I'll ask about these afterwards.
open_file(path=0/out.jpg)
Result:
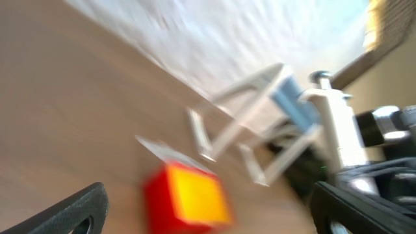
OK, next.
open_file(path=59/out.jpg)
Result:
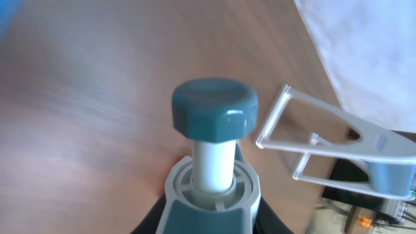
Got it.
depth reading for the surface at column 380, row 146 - 35.7 cm
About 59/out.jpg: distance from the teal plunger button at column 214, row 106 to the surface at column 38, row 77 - 24.6 cm
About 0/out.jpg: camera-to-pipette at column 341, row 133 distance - 25.3 cm
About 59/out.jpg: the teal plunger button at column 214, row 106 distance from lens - 6.0 cm
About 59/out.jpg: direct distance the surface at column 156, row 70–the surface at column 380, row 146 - 39.3 cm
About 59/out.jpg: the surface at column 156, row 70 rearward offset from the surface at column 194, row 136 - 24.9 cm
